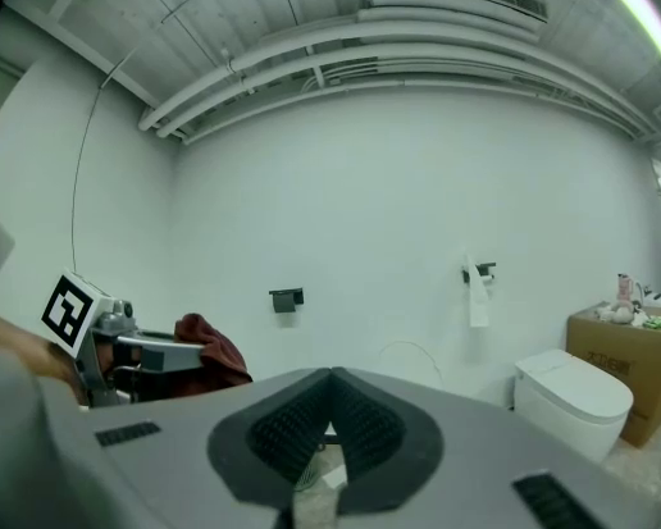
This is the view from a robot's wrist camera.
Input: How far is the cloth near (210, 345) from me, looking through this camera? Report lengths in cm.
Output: 18.3 centimeters
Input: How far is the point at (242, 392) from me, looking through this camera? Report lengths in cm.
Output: 7.6 centimeters
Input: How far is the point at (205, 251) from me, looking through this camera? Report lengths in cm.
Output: 131.0 centimeters
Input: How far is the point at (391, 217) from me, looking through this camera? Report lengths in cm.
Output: 110.7 centimeters
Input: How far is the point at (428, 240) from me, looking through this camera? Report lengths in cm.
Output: 106.2 centimeters
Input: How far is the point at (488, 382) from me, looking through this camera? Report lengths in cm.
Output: 91.5 centimeters
